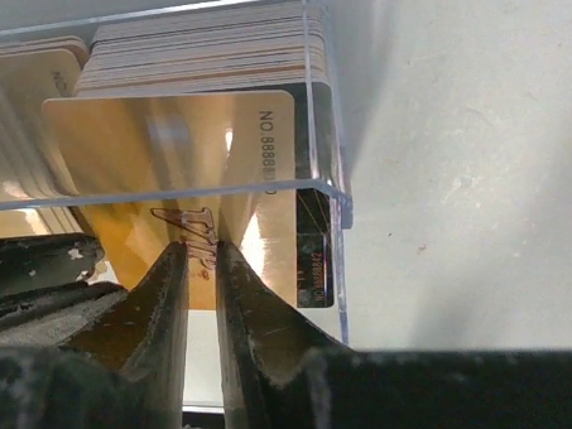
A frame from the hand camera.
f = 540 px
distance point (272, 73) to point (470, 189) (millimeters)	93
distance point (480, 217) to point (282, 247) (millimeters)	76
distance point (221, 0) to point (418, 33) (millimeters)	48
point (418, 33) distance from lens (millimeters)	134
